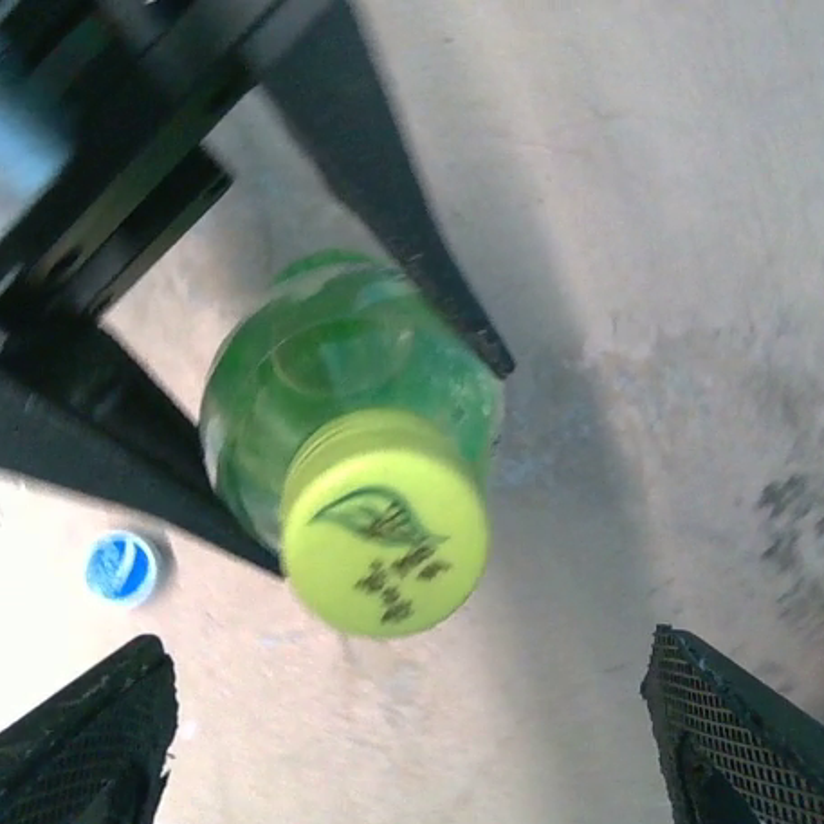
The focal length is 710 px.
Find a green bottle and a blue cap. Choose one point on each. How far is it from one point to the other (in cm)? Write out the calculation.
Green bottle: pixel (347, 442), depth ≈ 9.8 cm
Blue cap: pixel (125, 559), depth ≈ 27.3 cm
Offset across the image ≈ 11.0 cm
Depth offset = 27.3 - 9.8 = 17.5 cm
Distance = sqrt(offset across the image^2 + depth offset^2) = sqrt(11.0^2 + 17.5^2) = 20.7 cm
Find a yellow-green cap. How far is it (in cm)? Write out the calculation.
Position in the image: (383, 505)
Opposite edges: (384, 410), (384, 635)
Size in pixels = 635 - 410 = 225 px
True size ≈ 3.3 cm
Depth = focal length * true size / size in pixels = 710 * 3.3 / 225 = 10.4 cm
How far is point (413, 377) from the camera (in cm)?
13.2
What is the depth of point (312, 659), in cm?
29.4
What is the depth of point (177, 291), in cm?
30.7
